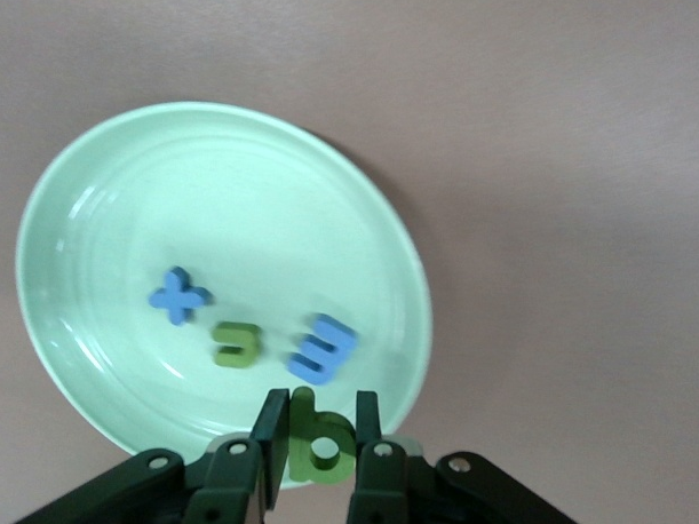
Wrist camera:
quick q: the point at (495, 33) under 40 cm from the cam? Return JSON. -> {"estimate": true}
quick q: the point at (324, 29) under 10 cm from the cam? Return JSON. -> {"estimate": false}
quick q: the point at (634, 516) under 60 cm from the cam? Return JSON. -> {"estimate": true}
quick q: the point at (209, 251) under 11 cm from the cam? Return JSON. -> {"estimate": false}
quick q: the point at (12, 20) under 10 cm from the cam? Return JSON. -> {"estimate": false}
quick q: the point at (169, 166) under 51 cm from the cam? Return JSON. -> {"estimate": true}
